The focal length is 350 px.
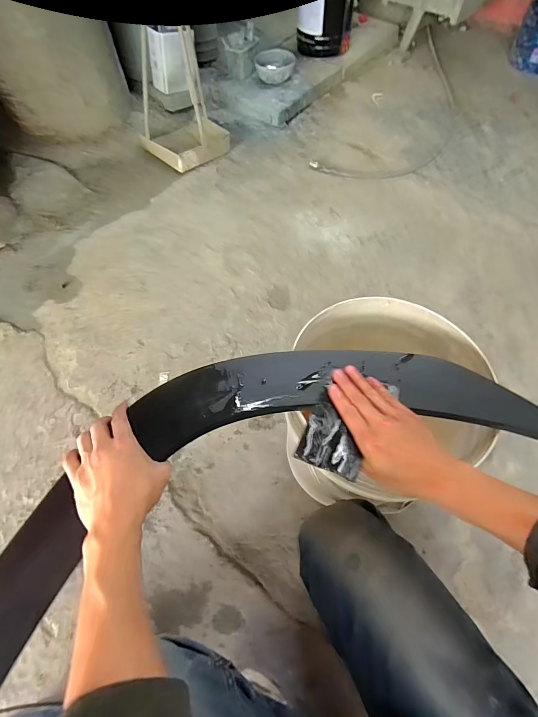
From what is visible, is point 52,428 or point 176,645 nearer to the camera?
point 176,645

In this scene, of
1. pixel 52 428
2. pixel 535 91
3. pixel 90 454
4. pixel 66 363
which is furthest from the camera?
pixel 535 91

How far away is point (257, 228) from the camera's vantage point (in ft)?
3.847

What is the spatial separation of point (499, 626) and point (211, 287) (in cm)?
101.1

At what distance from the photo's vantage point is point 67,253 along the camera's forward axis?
1131mm

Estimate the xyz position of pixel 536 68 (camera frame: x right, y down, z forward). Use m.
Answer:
(1.174, -1.275, 1.525)

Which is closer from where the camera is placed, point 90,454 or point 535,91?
point 90,454

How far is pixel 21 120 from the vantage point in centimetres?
124.5

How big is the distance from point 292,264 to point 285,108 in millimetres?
792

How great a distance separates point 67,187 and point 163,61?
644 millimetres

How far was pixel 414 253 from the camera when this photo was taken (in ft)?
3.704

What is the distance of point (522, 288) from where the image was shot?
3.473ft

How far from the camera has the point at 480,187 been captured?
1.254 m

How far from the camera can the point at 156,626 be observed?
0.629 meters

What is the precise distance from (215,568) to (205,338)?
1.814 ft

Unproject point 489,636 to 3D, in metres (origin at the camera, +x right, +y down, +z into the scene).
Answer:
(0.400, 0.505, 0.631)

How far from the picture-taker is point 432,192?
48.69 inches

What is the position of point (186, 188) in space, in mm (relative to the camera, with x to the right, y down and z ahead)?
(-303, -620, 1269)

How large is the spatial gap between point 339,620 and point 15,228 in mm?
1393

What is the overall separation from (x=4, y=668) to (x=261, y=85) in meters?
1.880

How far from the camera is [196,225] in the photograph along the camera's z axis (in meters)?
1.189

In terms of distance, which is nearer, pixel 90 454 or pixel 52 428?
pixel 90 454

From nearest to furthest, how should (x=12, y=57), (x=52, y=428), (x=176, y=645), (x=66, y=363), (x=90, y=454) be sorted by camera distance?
1. (x=176, y=645)
2. (x=90, y=454)
3. (x=52, y=428)
4. (x=66, y=363)
5. (x=12, y=57)
